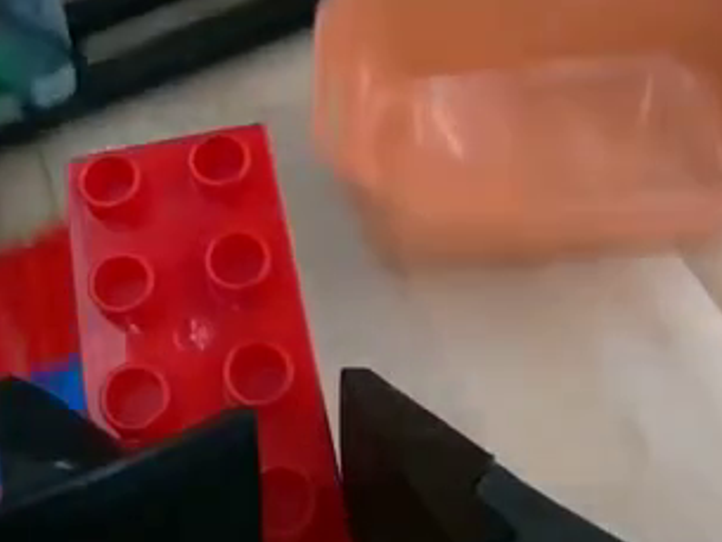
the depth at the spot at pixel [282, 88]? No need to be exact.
35 centimeters from the camera.
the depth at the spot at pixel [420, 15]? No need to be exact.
30 centimeters from the camera.
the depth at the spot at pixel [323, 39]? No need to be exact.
28 centimeters from the camera.
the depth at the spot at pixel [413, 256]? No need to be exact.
29 centimeters from the camera.
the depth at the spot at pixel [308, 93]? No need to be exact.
35 centimeters from the camera.
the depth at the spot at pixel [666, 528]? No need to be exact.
24 centimeters from the camera.
